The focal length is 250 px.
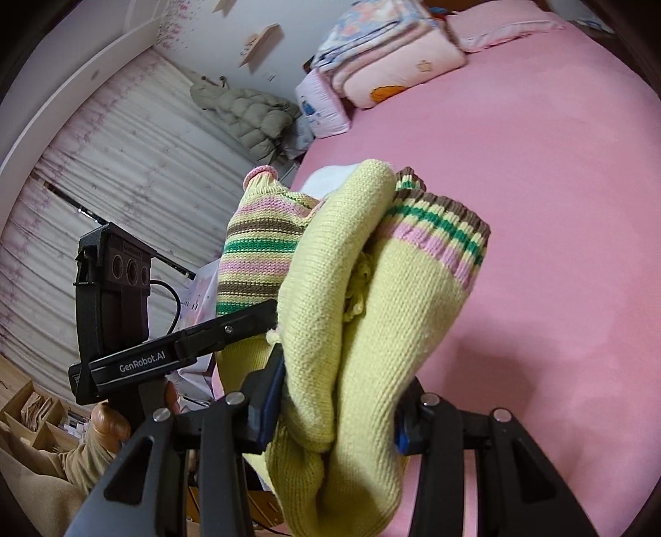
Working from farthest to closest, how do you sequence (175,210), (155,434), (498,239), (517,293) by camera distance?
1. (175,210)
2. (498,239)
3. (517,293)
4. (155,434)

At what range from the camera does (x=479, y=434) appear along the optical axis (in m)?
0.059

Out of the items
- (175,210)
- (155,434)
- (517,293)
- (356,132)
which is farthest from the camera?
(175,210)

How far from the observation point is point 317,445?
0.080 meters

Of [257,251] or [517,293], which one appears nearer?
[257,251]

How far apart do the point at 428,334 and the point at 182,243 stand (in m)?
2.028

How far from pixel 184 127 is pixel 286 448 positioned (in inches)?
90.06

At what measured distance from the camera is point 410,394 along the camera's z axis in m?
0.081

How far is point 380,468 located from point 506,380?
318mm

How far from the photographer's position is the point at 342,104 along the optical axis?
1118 millimetres

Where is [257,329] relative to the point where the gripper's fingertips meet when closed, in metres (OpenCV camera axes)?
(-0.044, -0.011, 0.010)

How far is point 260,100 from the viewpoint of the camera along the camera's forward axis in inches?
58.04

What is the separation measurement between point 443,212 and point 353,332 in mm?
56

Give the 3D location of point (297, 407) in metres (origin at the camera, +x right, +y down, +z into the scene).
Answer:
(-0.012, 0.043, 0.081)

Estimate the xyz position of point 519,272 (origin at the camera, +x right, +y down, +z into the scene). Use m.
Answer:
(0.303, -0.020, 0.327)

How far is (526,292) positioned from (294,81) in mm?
2162

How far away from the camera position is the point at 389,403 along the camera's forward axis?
0.238ft

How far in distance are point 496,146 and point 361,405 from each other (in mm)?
648

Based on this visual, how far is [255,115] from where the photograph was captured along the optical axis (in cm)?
144.4

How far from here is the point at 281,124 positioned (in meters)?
1.534

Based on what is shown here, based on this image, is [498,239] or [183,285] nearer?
[498,239]

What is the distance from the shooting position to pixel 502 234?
1.235ft

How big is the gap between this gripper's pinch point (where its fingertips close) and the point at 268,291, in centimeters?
6.0

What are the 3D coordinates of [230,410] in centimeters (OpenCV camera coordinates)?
(-3.3, 4.0, 7.0)

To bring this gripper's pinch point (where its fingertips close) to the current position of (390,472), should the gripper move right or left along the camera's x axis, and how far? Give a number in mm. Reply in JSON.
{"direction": "right", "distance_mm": 19}

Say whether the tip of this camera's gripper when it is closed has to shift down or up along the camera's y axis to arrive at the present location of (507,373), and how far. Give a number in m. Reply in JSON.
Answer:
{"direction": "down", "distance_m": 0.089}

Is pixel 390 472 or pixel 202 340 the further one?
pixel 202 340
